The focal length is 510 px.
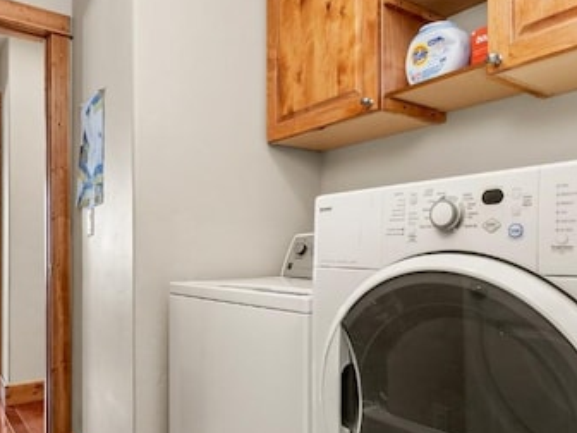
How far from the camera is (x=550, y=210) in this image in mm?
796

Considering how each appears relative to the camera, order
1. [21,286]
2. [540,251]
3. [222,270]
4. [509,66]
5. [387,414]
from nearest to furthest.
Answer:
[540,251], [387,414], [509,66], [222,270], [21,286]

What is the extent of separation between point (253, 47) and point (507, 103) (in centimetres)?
95

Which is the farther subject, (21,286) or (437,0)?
(21,286)

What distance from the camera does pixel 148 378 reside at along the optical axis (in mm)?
1702

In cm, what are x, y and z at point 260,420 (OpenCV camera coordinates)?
(-8, 53, 130)

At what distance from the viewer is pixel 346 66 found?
1698 millimetres

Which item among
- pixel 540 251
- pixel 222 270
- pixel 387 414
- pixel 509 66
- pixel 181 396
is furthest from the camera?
pixel 222 270

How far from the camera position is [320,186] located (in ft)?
7.32

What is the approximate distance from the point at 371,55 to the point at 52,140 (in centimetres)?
151

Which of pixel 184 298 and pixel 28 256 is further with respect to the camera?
pixel 28 256

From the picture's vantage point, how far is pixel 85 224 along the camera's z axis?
2.17 metres

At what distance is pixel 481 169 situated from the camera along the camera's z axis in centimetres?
169

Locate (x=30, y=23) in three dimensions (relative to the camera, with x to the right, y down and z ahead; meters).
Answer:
(-1.15, -0.85, 2.27)

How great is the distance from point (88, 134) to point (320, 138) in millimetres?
977

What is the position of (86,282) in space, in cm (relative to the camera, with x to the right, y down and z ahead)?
(-86, 28, 214)

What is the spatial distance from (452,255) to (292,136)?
1137 mm

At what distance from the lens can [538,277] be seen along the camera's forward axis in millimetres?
797

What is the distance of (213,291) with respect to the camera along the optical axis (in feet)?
4.86

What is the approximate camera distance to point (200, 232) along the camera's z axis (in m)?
1.85

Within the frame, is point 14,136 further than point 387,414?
Yes

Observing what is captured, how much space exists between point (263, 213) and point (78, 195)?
895 millimetres

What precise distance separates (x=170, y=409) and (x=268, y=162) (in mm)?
999
